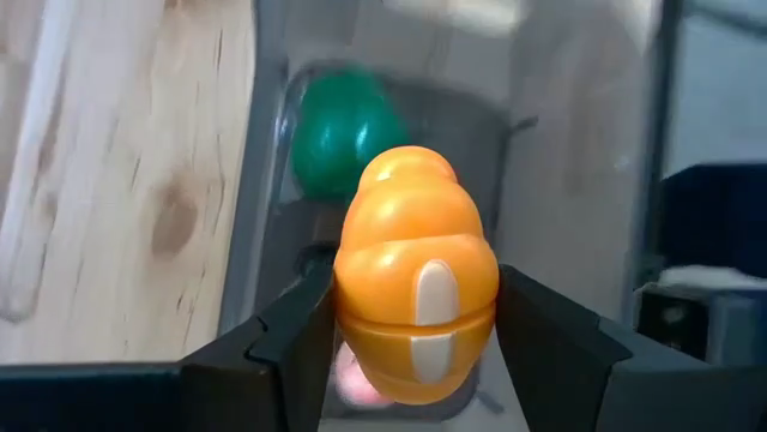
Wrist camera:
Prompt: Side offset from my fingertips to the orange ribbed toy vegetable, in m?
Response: Left 0.003 m

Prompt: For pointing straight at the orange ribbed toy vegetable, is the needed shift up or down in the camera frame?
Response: Up

